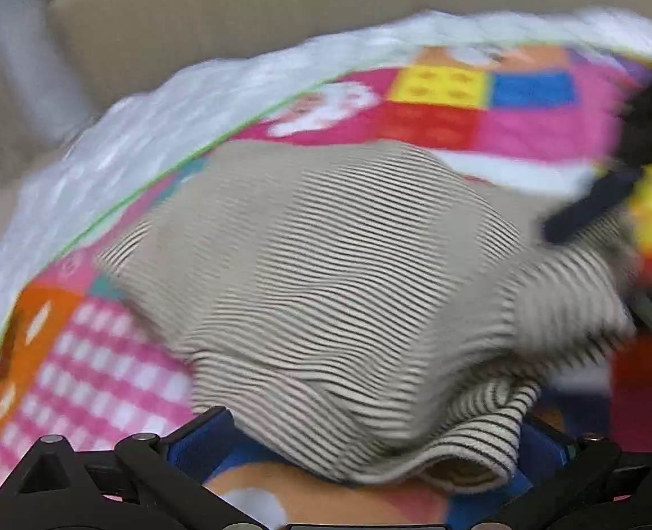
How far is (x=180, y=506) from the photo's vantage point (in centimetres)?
6.5

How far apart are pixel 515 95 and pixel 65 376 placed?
17.92 inches

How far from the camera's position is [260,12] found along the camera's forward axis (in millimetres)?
687

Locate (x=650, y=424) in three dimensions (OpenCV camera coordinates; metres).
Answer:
(0.143, 0.068, 0.136)

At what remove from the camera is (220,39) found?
72.8 cm

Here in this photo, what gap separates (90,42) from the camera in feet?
2.402

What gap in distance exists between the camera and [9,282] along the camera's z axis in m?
0.387

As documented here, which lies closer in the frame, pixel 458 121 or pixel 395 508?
pixel 395 508

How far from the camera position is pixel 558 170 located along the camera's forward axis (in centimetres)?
26.9

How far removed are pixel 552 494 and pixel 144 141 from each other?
0.600m

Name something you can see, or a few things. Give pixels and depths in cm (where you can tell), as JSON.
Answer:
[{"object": "colourful patterned mat", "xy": [99, 365], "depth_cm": 25.2}, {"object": "beige black-striped knit garment", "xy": [331, 286]}]

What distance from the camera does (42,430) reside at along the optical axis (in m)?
0.221

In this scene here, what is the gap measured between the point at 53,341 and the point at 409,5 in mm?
733

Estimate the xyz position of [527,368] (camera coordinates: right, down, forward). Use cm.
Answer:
(6.5, 3.3, 12.3)

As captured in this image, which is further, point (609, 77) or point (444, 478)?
point (609, 77)

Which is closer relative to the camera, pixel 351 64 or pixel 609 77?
pixel 609 77

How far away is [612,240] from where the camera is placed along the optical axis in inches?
4.74

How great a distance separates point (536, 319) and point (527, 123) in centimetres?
27.3
